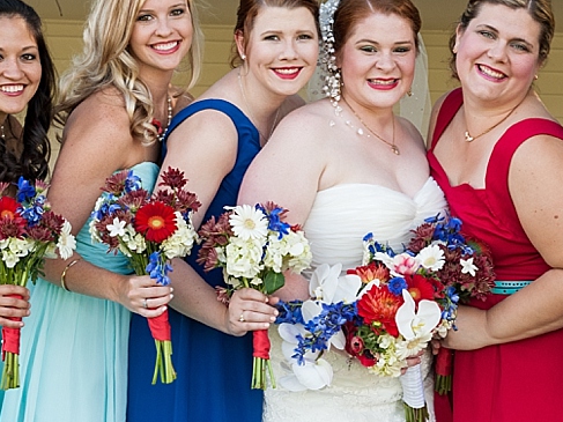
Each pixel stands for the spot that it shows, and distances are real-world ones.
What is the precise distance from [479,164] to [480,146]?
83 millimetres

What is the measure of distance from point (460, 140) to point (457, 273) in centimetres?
66

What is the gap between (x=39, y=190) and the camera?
3788mm

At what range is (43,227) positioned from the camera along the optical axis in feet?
12.1

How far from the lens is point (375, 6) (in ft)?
13.4

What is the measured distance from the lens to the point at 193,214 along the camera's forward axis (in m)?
3.93

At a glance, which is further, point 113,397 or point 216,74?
point 216,74

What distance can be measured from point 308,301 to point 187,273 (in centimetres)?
48

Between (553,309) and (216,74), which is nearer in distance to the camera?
(553,309)

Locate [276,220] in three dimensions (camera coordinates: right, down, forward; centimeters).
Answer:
(-1, 3, 366)

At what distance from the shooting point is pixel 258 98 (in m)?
4.23

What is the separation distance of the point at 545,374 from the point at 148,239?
60.0 inches

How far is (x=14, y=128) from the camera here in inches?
172

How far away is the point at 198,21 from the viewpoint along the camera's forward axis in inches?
180

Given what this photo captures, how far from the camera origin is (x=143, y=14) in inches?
167

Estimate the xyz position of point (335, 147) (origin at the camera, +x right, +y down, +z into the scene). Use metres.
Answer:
(0.20, -0.23, 4.01)

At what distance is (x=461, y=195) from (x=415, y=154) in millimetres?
352

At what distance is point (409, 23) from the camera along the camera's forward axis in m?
4.12

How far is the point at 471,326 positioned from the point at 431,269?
1.27ft

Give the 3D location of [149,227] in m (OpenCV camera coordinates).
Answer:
(-0.43, 0.05, 3.61)
